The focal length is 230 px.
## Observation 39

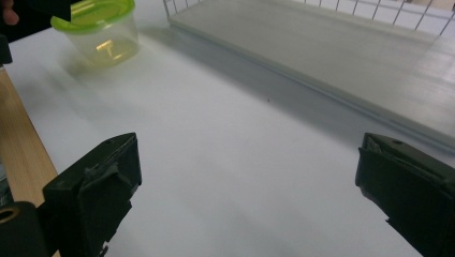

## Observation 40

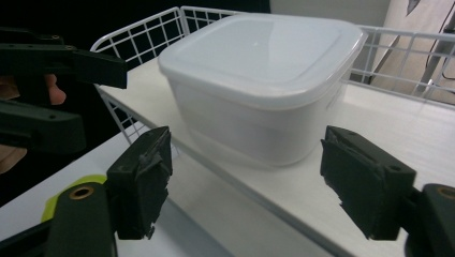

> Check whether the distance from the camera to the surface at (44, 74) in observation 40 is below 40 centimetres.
Yes
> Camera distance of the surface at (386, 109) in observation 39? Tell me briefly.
The camera is 20 centimetres from the surface at (386, 109) in observation 39.
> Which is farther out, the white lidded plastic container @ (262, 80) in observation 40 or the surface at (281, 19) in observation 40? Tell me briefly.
My answer is the surface at (281, 19) in observation 40.
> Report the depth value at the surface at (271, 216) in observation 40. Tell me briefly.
Depth: 33 centimetres.
